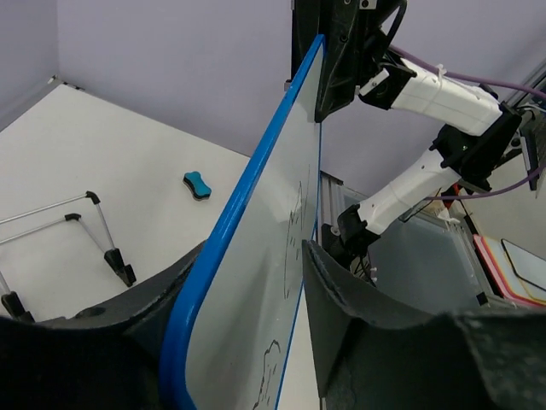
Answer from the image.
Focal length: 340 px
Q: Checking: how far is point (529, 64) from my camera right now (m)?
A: It's 0.745 m away.
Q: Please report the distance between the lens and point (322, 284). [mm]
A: Roughly 94 mm.
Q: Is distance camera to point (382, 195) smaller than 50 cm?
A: no
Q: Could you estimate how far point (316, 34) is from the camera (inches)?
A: I'd say 11.9 in.
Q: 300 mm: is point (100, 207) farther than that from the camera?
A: yes
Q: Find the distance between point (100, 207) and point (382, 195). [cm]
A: About 54.6 cm apart.
